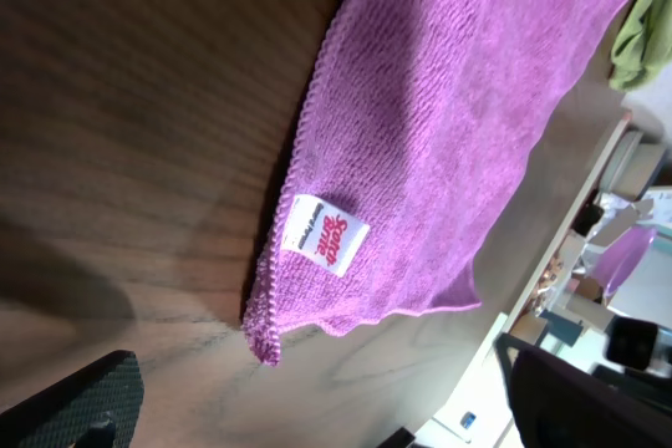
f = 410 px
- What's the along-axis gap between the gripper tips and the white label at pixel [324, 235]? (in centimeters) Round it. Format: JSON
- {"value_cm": 5}
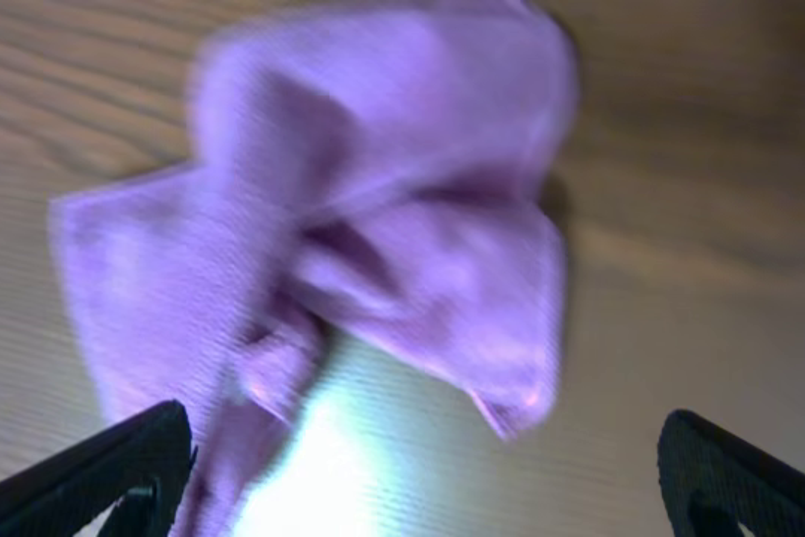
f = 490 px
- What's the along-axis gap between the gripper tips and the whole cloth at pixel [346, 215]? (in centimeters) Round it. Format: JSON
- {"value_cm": 12}
